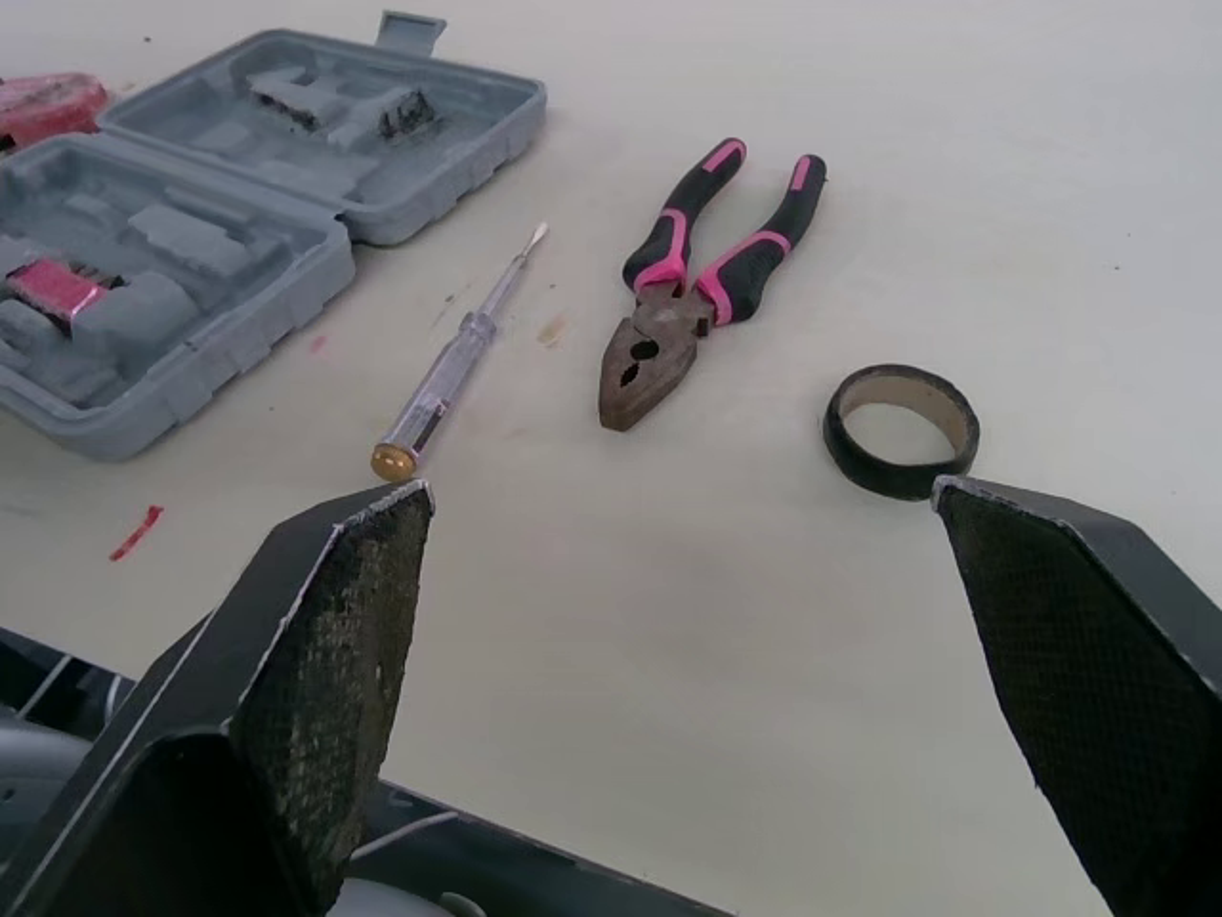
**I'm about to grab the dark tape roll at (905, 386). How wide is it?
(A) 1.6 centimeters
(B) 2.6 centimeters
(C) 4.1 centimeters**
(C)

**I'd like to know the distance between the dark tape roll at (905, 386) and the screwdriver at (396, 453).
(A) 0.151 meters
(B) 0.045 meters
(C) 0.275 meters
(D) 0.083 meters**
(A)

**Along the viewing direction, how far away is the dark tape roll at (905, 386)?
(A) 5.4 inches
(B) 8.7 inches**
(B)

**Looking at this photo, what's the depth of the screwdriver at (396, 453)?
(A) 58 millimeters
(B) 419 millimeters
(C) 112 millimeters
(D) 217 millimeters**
(D)

